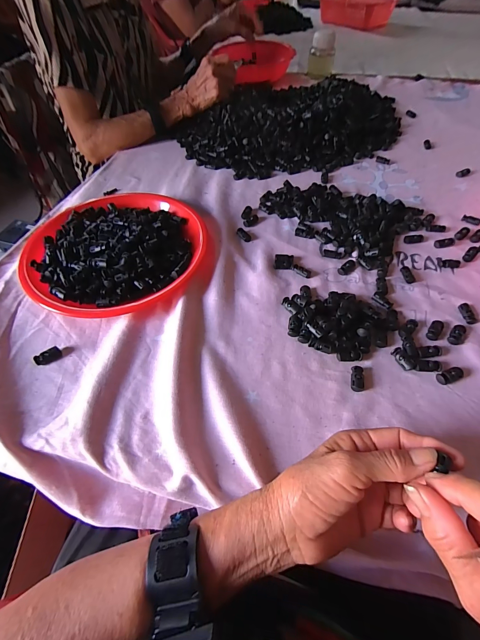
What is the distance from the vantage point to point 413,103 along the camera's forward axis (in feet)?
2.42

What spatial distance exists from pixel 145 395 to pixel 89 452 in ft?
0.24

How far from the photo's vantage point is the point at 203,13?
108.7cm

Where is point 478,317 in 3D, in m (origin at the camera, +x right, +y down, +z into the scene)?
(0.299, -0.004, 0.369)

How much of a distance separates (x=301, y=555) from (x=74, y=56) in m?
0.82

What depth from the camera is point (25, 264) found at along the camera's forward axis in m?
0.40

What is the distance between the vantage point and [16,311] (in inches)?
15.00

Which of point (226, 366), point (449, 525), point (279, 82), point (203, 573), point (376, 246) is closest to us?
point (449, 525)

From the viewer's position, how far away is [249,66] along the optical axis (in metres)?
0.80

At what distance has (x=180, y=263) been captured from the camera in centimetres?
40.2

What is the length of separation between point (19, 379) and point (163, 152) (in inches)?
20.77

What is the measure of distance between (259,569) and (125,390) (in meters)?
0.21

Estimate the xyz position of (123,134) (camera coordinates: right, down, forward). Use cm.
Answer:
(-24.4, -38.9, 61.4)

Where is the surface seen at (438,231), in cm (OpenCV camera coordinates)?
(31.6, -14.1, 46.7)

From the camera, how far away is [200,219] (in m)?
0.46

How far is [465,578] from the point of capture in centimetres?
16.1

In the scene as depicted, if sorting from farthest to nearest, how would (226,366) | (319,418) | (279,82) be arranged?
(279,82) > (226,366) > (319,418)

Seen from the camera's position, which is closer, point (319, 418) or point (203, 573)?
point (203, 573)

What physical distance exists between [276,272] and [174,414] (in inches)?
9.33

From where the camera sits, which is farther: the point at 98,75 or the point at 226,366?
the point at 98,75

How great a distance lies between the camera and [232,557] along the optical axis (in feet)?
0.66

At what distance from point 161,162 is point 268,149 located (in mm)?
218

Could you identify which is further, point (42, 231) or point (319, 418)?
point (42, 231)
